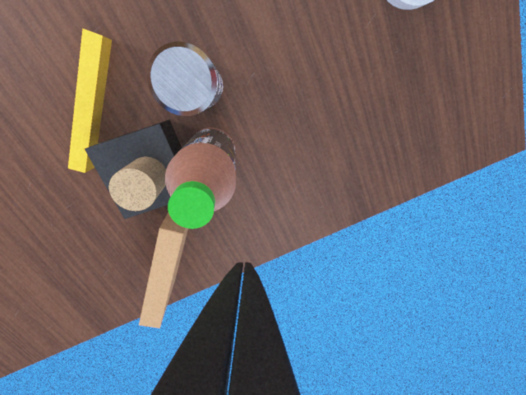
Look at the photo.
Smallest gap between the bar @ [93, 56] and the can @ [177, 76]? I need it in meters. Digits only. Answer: 0.079
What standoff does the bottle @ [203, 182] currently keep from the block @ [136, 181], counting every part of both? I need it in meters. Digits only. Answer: 0.006
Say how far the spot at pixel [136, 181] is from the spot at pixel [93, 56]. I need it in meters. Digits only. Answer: 0.149
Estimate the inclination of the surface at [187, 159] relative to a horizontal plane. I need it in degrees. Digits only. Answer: 66
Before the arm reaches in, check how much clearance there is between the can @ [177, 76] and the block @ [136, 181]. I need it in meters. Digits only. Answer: 0.032
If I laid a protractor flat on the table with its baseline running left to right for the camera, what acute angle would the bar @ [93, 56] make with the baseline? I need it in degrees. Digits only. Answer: 71
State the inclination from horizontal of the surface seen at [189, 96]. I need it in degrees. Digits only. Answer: 0
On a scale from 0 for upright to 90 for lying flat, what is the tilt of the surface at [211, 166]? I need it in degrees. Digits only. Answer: 24
